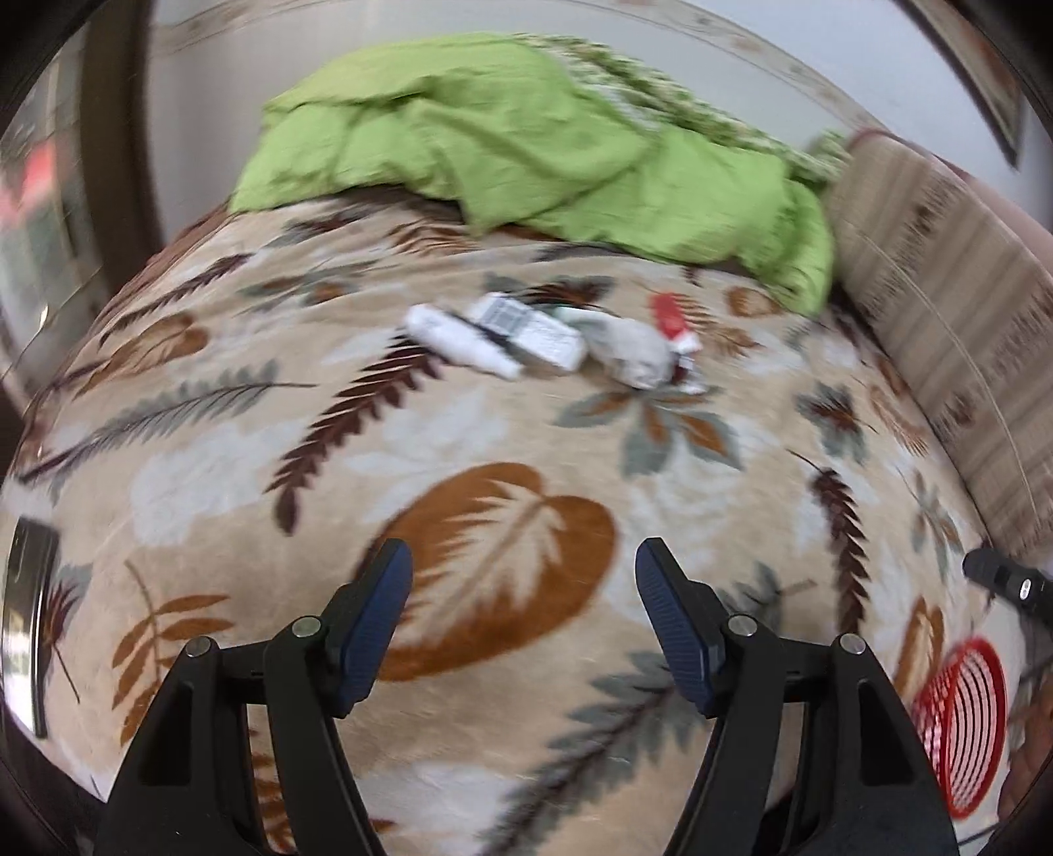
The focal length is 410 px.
### How do the crumpled green quilt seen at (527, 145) and the flat white printed pack compare, which is closer to the camera?
the flat white printed pack

### What distance is there between the leaf-patterned blanket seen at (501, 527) and the white tube seen at (455, 343)?
15.2 centimetres

### teleop here, will the white tube fit between the pads at 5 centimetres open? Return a boolean.
true

### What's the z-distance of the crumpled grey-white wad from the camera?
29.5 centimetres

### What's the distance between the crumpled grey-white wad seen at (632, 356) and the crumpled green quilt?
37.3 centimetres

